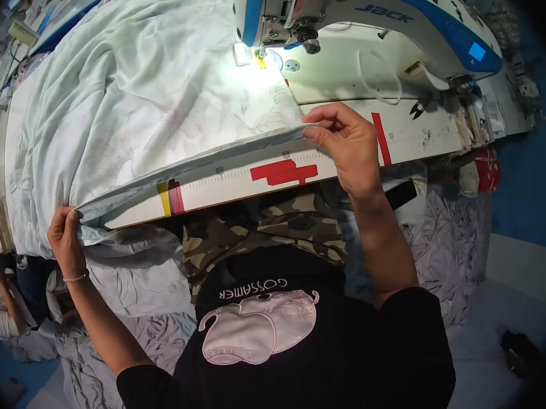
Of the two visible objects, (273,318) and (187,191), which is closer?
(273,318)

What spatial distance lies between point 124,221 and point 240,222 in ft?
0.957

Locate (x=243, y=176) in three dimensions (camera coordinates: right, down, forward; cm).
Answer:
(-4.3, -4.1, 29.9)

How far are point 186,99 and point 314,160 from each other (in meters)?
0.211

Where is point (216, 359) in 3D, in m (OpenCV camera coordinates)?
(-0.060, 0.171, 0.178)

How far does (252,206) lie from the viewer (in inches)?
21.07

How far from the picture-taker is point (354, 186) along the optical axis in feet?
0.766

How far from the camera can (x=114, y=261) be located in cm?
32.8

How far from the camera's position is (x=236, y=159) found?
295 mm

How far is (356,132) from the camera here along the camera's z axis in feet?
0.712

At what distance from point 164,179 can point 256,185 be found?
0.420 feet

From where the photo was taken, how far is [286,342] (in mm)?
196

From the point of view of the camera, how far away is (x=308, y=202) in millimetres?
436

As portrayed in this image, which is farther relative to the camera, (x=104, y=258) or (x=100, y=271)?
(x=100, y=271)

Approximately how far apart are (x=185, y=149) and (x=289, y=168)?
0.516ft

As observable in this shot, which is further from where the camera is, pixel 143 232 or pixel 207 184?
pixel 143 232

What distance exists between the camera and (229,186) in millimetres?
296

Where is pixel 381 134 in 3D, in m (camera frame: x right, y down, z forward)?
(0.191, -0.120, 0.315)

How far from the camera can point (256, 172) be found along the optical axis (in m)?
0.299

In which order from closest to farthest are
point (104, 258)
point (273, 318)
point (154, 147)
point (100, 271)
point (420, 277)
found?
point (273, 318)
point (154, 147)
point (104, 258)
point (100, 271)
point (420, 277)

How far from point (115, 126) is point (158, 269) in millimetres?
498

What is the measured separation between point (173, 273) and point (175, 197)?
42.9 centimetres

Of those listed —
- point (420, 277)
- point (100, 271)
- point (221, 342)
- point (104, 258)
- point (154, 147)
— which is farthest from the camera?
point (420, 277)
